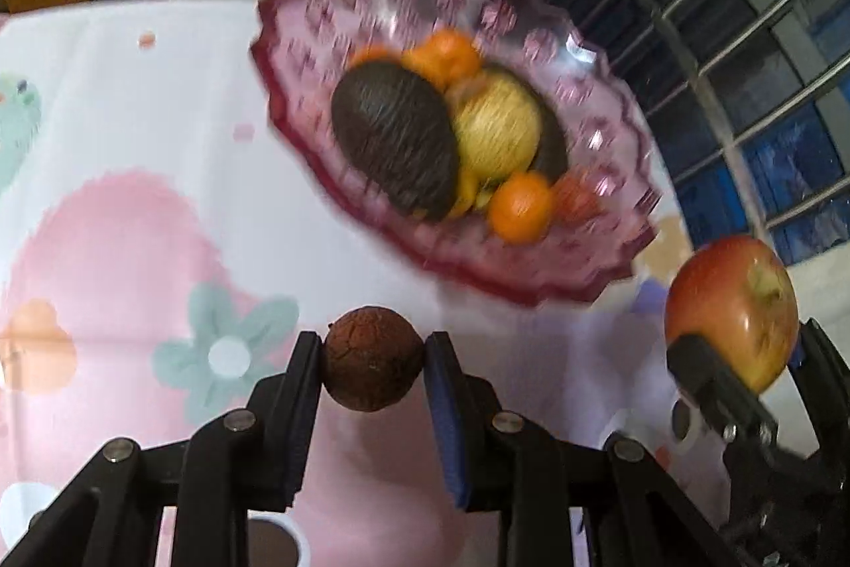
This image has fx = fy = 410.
Operator: If this photo were mirrored by mistake, on which side of the dark avocado at pixel <393, 129> would the apple at pixel <709, 303> appear, right or left?
Robot: Left.
Operator: Suppose the picture is reflected across a vertical line. Would the dark avocado at pixel <393, 129> then sit to the left or right of the apple at pixel <709, 303>?
Robot: Right.
Operator: If the robot collected items in top-down order as shown in the photo, which of the apple at pixel <709, 303> or the dark avocado at pixel <393, 129> would be collected later?
Robot: The apple.
